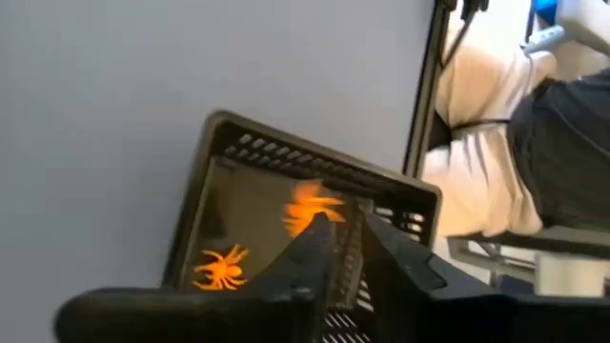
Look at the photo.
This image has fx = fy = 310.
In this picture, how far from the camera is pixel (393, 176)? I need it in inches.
I'd estimate 7.0 inches.

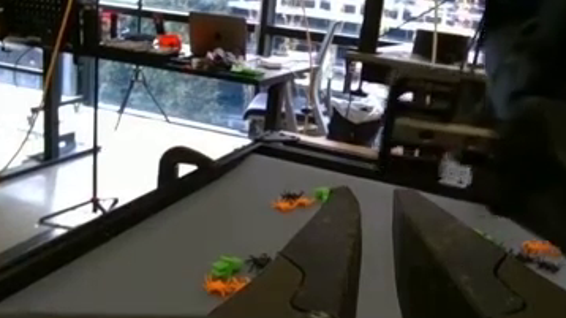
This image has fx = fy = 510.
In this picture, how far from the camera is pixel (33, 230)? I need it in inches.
I'd estimate 85.2 inches.

